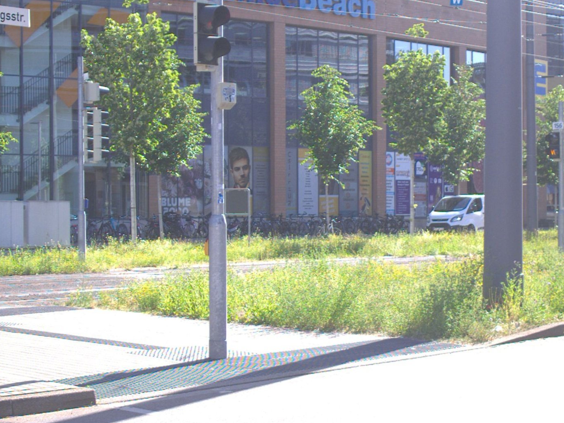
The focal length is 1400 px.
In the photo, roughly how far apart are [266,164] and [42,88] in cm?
1402

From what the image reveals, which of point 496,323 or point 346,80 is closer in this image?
point 496,323

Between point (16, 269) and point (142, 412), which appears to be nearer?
point (142, 412)

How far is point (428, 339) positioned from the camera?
14.3m

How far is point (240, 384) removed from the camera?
11051mm

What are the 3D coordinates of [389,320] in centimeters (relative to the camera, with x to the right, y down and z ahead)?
(116, 117, 1513)

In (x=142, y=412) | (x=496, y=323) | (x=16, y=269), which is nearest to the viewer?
(x=142, y=412)

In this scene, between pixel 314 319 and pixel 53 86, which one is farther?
pixel 53 86

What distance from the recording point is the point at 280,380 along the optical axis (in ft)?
37.2

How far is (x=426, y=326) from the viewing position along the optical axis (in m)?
14.9

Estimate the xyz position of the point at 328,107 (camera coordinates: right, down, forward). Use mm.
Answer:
(1955, -4301, 58434)

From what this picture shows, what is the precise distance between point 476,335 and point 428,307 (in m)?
1.05

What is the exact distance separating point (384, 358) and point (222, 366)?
173 centimetres

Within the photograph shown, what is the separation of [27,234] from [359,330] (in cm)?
1764

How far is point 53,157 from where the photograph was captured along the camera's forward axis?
5901 cm

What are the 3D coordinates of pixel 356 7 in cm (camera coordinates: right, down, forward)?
(384, -1045, 7243)

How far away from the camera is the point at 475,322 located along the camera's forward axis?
47.8ft

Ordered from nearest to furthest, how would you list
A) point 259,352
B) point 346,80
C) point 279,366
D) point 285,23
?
point 279,366
point 259,352
point 346,80
point 285,23

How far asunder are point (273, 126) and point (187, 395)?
58.6 m

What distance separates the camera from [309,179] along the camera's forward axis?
70911mm

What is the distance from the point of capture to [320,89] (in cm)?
5891

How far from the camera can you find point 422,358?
12928mm

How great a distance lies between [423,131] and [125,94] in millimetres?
11283
